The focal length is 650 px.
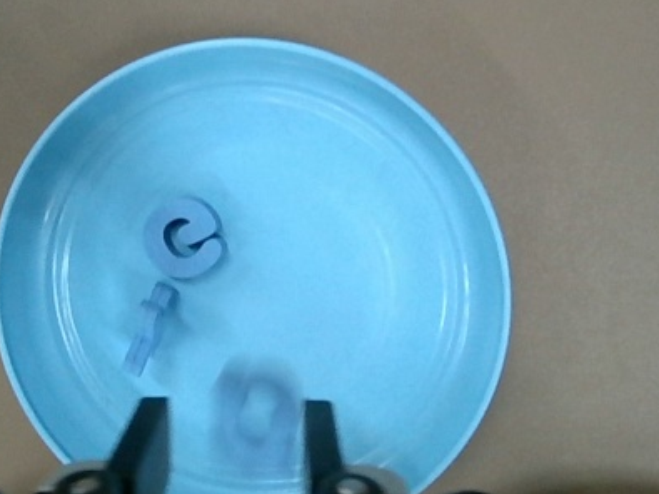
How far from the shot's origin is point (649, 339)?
27.0cm

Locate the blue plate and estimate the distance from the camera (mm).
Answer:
(404, 222), 254 mm

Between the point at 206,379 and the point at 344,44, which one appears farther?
the point at 206,379

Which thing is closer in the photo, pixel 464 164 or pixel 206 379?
pixel 464 164

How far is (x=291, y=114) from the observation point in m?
0.246

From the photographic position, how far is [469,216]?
0.789ft

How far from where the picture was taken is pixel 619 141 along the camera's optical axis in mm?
255

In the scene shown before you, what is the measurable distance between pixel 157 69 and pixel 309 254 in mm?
92

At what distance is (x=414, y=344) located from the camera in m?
0.263

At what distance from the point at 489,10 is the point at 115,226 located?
0.554ft

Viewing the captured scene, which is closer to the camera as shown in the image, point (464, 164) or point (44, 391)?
point (464, 164)

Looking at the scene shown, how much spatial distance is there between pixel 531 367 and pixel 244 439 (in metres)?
0.122

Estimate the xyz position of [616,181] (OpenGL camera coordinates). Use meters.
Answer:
(0.111, 0.026, -0.258)

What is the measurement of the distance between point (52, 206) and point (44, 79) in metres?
0.053

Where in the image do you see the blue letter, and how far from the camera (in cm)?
(257, 413), 27.2 cm

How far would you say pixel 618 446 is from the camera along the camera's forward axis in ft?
0.915

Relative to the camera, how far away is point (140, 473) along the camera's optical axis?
12.6 cm

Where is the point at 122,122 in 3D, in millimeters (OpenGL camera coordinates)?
(-80, 48, -242)

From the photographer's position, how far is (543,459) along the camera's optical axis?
28.1 cm
